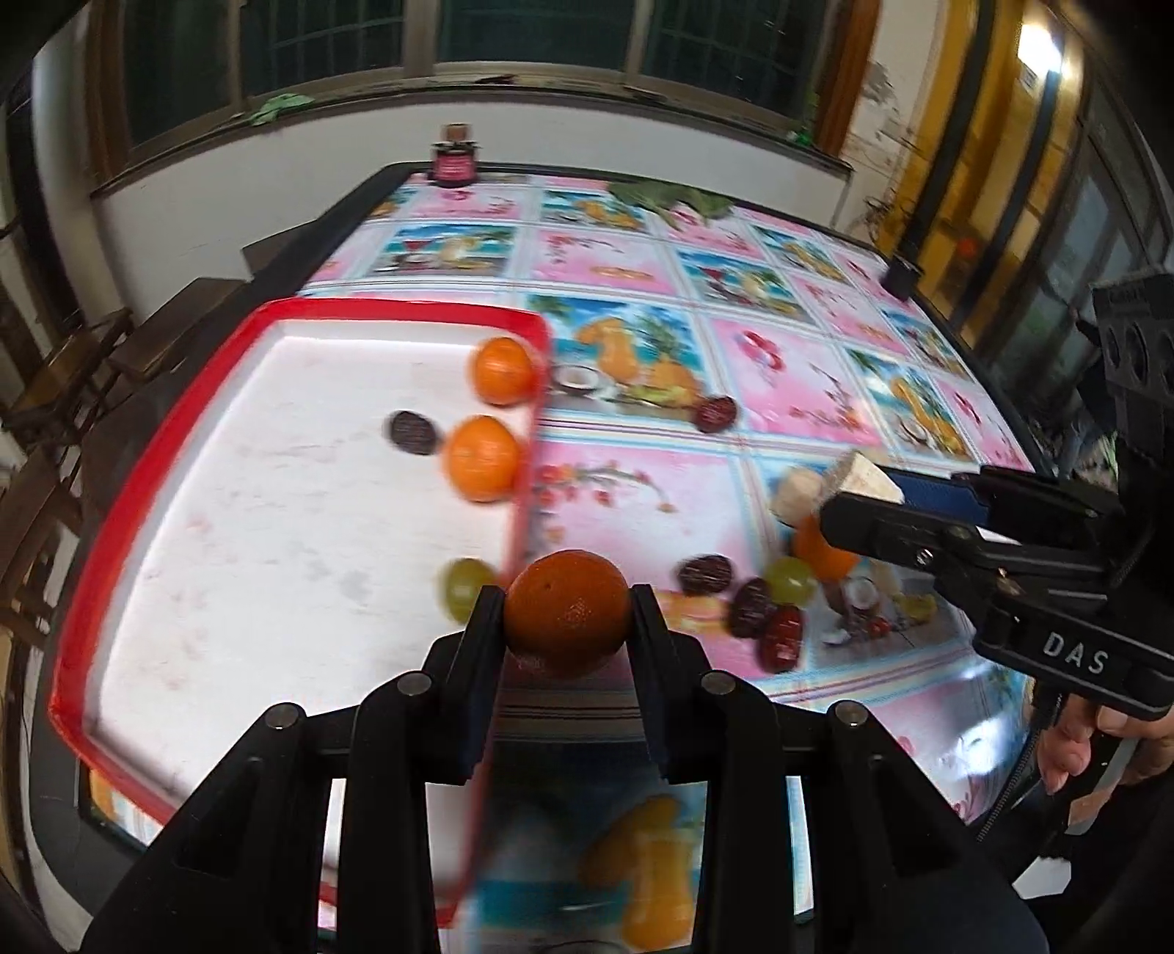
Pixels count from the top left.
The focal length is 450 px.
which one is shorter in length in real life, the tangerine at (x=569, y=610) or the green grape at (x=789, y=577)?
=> green grape
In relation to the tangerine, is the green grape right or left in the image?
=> right
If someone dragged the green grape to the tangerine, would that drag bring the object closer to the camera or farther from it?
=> closer
